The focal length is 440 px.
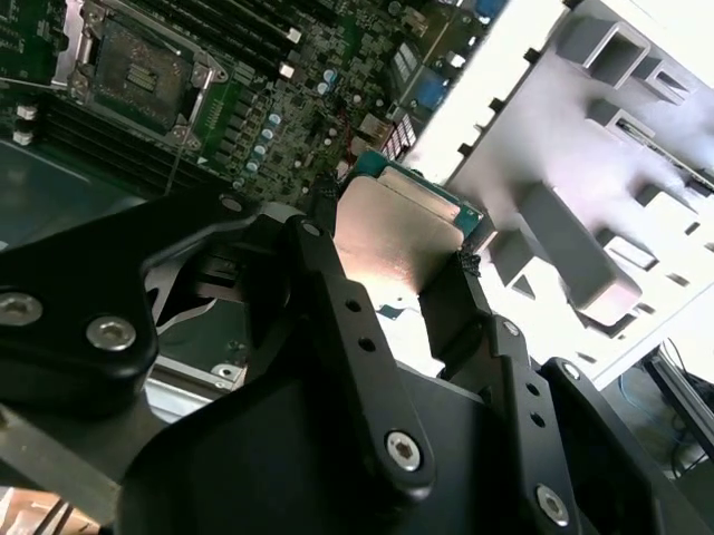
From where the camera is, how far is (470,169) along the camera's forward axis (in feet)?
1.164

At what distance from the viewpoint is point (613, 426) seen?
94 millimetres

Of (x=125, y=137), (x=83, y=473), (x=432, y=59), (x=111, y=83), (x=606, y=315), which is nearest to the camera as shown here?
(x=83, y=473)

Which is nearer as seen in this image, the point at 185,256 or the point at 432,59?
the point at 185,256

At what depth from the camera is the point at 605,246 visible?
1.234 feet

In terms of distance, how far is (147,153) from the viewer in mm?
330

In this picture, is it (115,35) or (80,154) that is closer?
(115,35)

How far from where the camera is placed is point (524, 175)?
0.356 meters

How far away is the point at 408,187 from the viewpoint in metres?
0.136

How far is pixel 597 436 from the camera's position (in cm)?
9.3

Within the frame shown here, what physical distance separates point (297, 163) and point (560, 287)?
270 mm

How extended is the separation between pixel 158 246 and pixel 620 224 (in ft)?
1.307

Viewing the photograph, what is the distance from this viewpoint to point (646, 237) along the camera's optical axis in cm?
38.4

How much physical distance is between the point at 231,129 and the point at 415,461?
0.299 m

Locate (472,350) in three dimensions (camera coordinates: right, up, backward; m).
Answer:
(0.031, -0.023, -0.117)

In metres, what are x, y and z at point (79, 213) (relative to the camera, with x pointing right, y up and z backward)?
(-0.198, 0.038, -0.315)

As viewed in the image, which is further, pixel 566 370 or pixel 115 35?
pixel 115 35

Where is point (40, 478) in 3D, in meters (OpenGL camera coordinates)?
(-0.044, -0.030, -0.061)

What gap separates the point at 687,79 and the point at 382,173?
0.291 meters

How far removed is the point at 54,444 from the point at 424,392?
0.059 metres

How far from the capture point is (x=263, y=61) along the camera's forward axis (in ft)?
0.971

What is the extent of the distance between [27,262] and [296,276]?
4.7cm

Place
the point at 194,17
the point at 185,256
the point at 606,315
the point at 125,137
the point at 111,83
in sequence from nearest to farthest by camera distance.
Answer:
the point at 185,256 < the point at 606,315 < the point at 194,17 < the point at 111,83 < the point at 125,137
